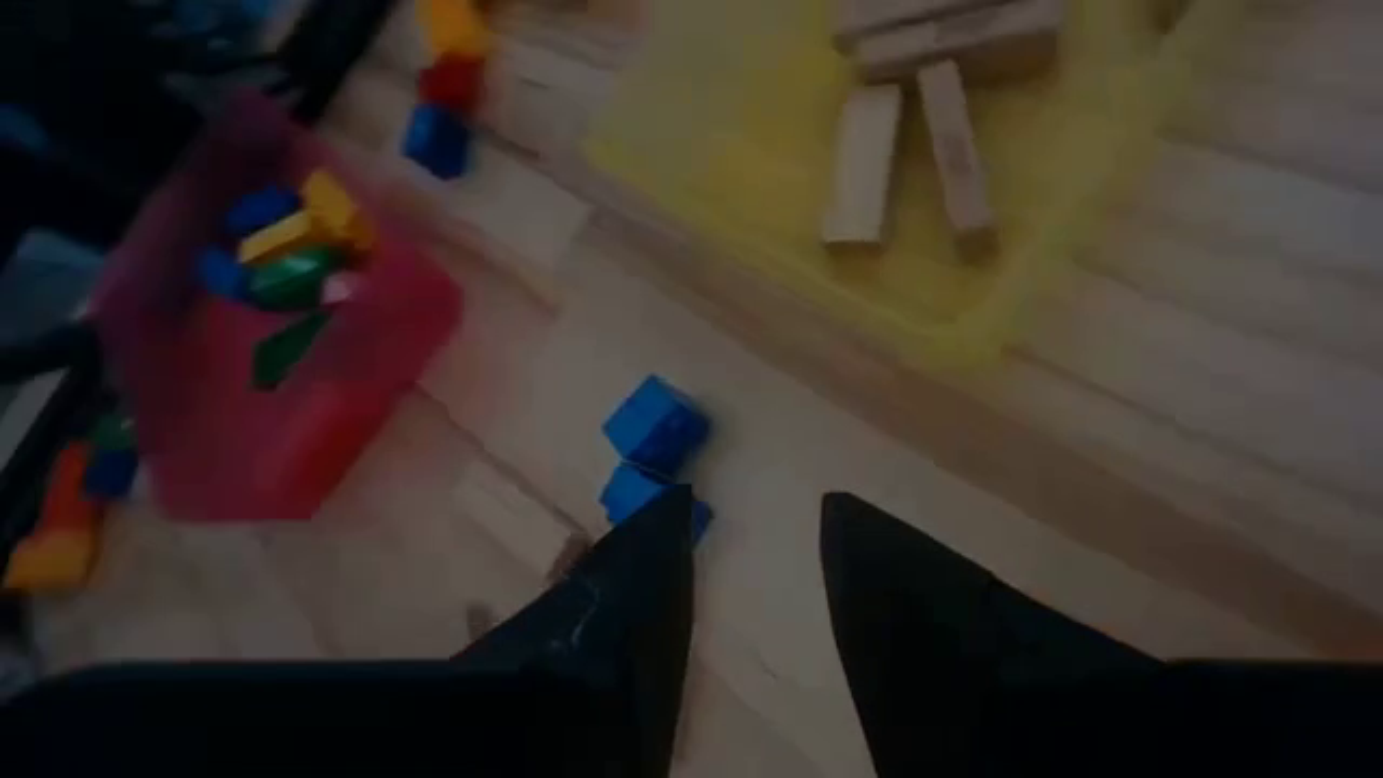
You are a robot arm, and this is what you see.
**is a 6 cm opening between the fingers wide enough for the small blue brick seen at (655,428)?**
Yes.

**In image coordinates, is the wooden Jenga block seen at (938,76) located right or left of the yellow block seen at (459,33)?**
Right.

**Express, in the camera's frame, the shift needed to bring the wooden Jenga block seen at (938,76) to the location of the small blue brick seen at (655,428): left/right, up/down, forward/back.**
Left 11.1 cm, then down 13.8 cm, then forward 0.4 cm.

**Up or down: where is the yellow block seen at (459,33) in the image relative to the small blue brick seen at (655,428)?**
Up.

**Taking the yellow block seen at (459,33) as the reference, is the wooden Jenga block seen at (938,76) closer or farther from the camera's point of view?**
Closer.

